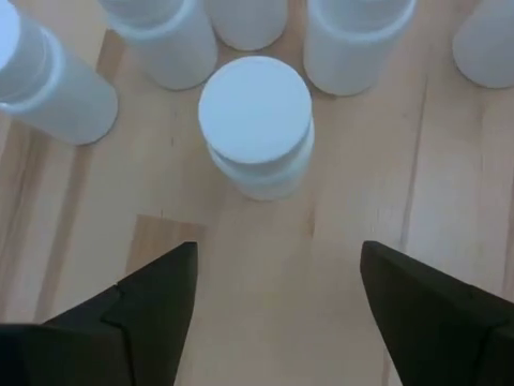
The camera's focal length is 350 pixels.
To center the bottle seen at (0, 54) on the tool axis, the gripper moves 9.9 cm to the left and 6.0 cm up.
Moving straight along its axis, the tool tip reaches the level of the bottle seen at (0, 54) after 3.6 cm.
